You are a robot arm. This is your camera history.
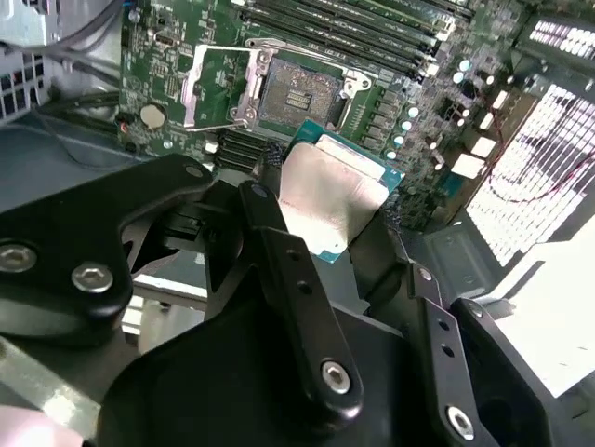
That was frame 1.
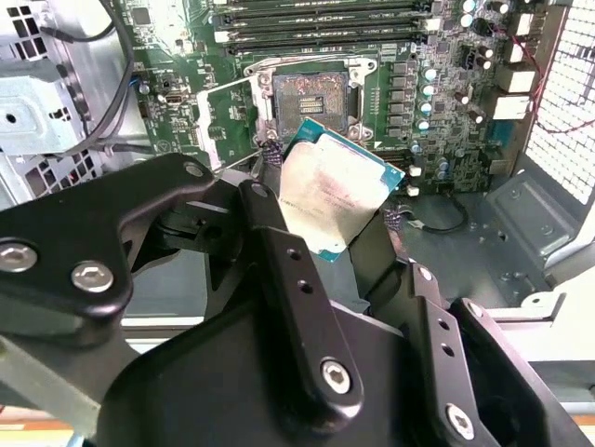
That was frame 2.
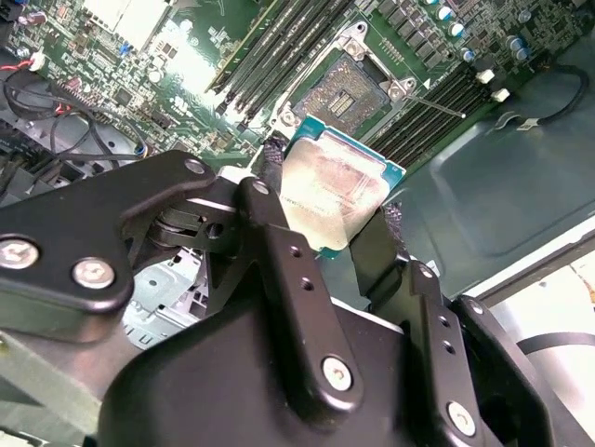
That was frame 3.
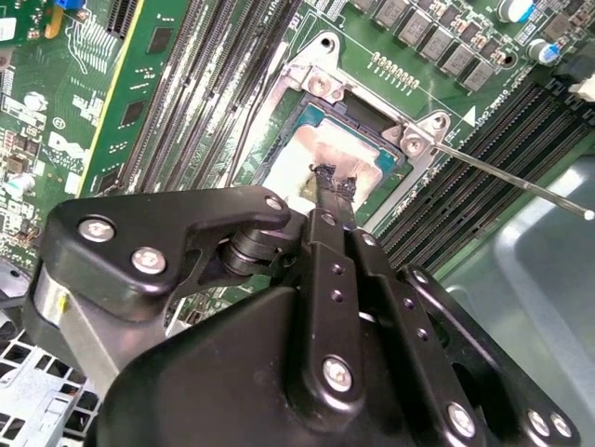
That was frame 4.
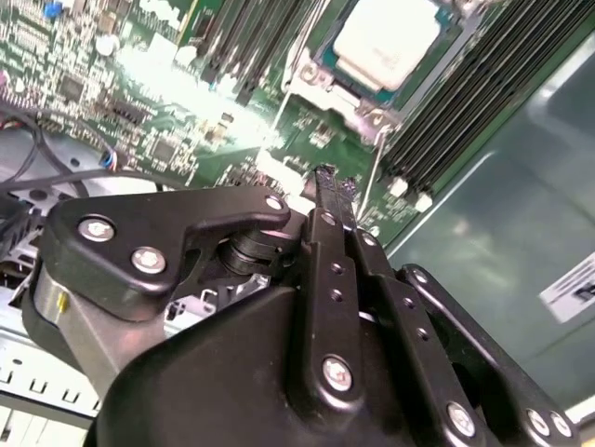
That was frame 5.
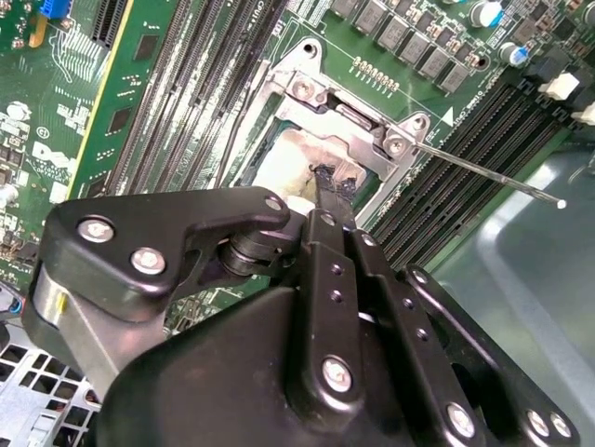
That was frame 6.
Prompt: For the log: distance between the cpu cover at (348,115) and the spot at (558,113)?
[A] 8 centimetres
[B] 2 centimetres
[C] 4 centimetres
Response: A

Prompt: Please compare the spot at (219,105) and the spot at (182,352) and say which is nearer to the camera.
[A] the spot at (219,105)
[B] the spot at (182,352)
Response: B

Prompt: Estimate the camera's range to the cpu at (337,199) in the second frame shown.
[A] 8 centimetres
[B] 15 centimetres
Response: B

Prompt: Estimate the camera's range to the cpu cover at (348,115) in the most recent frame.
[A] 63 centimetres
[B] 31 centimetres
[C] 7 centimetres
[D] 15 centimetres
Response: D

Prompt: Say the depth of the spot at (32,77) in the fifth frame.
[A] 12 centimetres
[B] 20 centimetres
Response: B

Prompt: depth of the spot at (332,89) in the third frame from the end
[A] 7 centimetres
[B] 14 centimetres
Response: B

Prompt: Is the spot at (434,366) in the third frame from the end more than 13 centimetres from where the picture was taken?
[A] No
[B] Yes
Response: A

